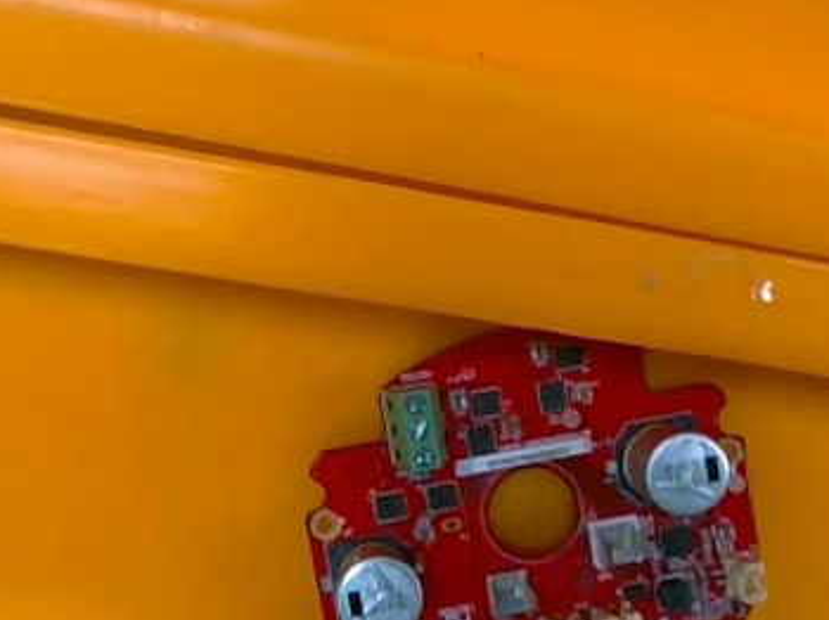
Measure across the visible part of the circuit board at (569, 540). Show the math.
Actual size: about 9.1 cm
Edges: (319, 577), (753, 514)
Size in pixels = sqrt((753 - 319)^2 + (577 - 514)^2) = 439 px
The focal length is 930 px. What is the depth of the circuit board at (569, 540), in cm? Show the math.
Distance from the camera = focal length * actual size / size in pixels = 930 * 9.1 / 439 = 19.3 cm
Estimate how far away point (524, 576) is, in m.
0.191
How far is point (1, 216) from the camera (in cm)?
11.6
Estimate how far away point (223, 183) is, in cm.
11.6
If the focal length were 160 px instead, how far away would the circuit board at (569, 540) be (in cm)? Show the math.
Distance from the camera = focal length * actual size / size in pixels = 160 * 9.1 / 439 = 3.3 cm
